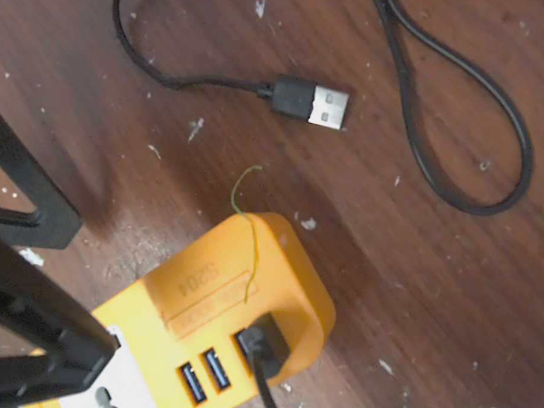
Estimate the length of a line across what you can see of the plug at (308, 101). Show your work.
Actual size ~ 2.7 cm
Edges: (271, 90), (344, 112)
Apparent size = sqrt((344 - 271)**2 + (112 - 90)**2) = 76 px
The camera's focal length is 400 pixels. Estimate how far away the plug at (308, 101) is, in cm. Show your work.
Depth = focal length * actual size / apparent size = 400 * 2.7 / 76 = 14.2 cm
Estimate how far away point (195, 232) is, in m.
0.163
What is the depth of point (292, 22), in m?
0.153
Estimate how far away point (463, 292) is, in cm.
13.8
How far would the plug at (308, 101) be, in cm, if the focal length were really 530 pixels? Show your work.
Depth = focal length * actual size / apparent size = 530 * 2.7 / 76 = 18.8 cm
